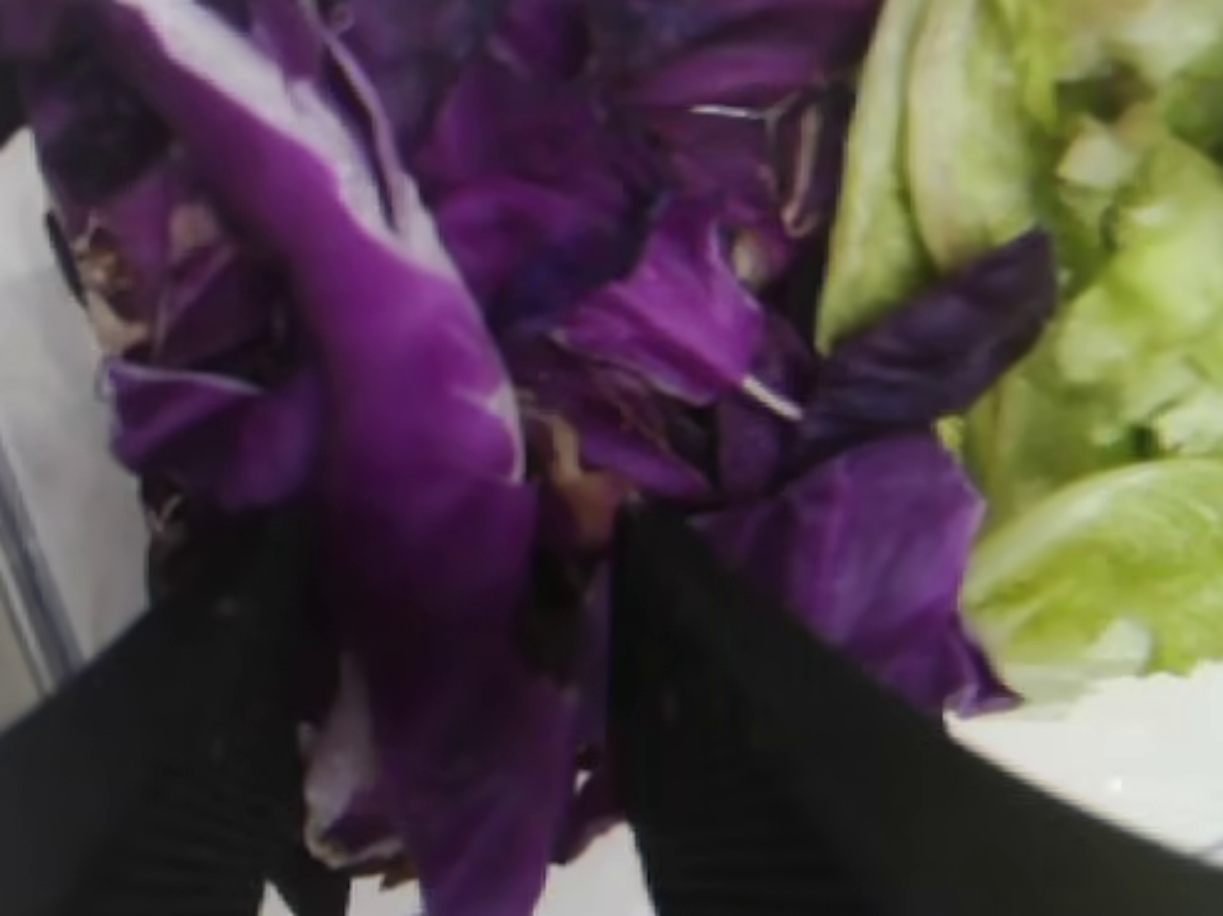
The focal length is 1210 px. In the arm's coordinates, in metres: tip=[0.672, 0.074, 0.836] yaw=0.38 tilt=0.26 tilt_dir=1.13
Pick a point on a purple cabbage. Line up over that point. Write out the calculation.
Purple cabbage: pixel (398, 351)
Spot straight below the gripper: (459, 595)
Gap right in the picture ≈ -0.006 m
Gap up in the picture ≈ 0.025 m
Picture right, in the arm's axes = (cos(yaw), sin(yaw)) = (cos(0.38), sin(0.38)) = (0.929, 0.371)
Picture up, in the arm's axes = (-sin(yaw), cos(yaw)) = (-0.371, 0.929)
Move = gap right · picture right + gap up · picture up = -0.006 · (0.929, 0.371) + 0.025 · (-0.371, 0.929) = (-0.015, 0.021) m
New position = tip + move = (0.672, 0.074) + (-0.015, 0.021) = (0.657, 0.095) m
Length of the move = √((-0.015)² + 0.021²) = 0.026 m
Lined up before the move (within 0.02 m)? 0.026 ≥ 0.02, so no
